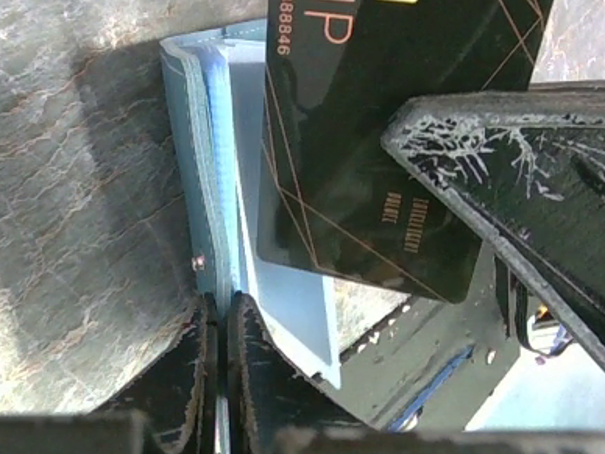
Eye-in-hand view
Straight-line range from the fingertips to the black VIP credit card seen at (398, 91): 6.5 cm.
